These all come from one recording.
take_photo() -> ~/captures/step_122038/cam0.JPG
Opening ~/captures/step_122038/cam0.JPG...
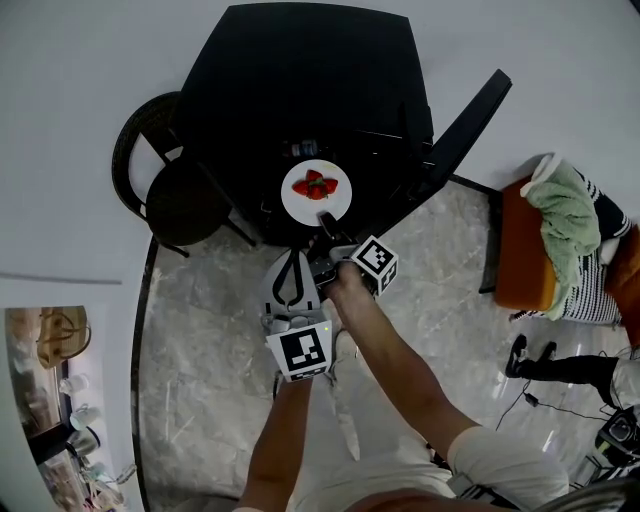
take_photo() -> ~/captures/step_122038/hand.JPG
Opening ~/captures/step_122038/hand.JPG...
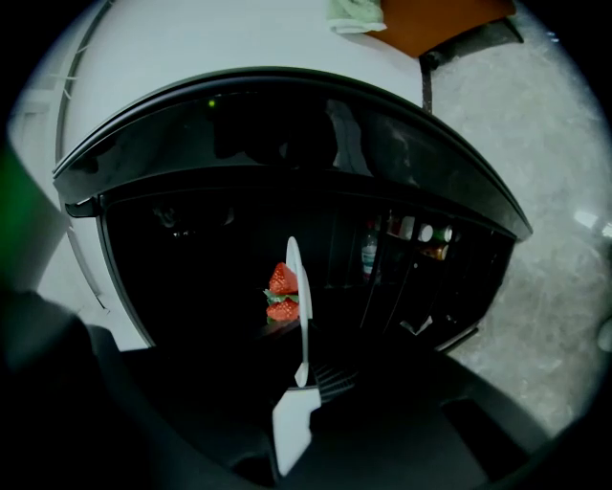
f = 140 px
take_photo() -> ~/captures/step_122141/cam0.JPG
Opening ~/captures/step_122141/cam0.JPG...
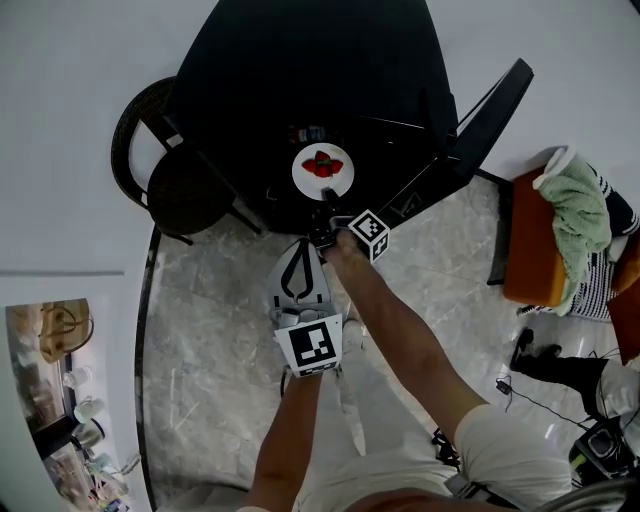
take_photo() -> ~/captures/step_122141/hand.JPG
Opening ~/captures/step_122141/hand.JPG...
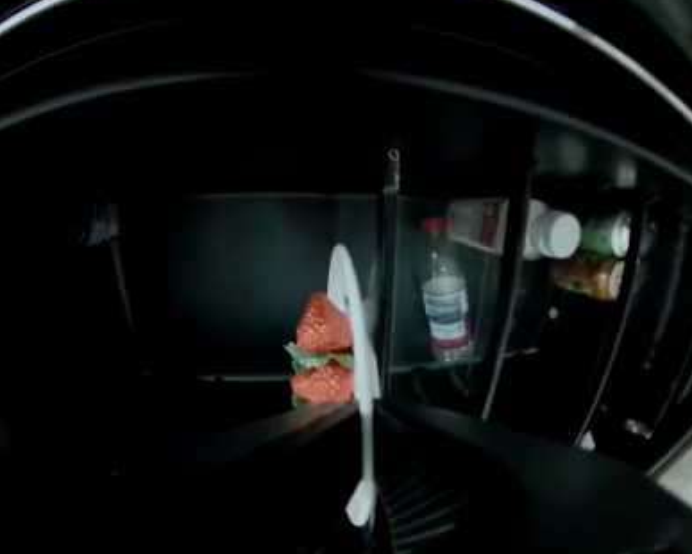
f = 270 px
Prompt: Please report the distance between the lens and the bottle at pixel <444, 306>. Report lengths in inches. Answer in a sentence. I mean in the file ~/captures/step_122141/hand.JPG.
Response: From where the picture was taken, the bottle at pixel <444, 306> is about 14.5 in away.

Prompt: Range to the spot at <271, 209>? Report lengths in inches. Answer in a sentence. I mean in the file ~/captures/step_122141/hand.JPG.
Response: In camera coordinates, the spot at <271, 209> has a depth of 13.1 in.

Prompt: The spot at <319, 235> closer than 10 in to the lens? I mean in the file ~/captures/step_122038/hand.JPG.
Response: no

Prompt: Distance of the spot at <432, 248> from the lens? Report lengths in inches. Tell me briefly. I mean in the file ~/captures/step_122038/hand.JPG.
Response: The depth of the spot at <432, 248> is 15.3 in.

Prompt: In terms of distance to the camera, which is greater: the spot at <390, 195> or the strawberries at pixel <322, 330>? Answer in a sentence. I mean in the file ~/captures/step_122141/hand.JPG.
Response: Of the spot at <390, 195> and the strawberries at pixel <322, 330>, the more distant from the viewpoint is the strawberries at pixel <322, 330>.

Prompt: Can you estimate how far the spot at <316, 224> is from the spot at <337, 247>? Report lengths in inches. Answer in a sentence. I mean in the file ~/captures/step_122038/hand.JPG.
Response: The actual distance between the spot at <337, 247> and the spot at <316, 224> is close to 3.8 in.

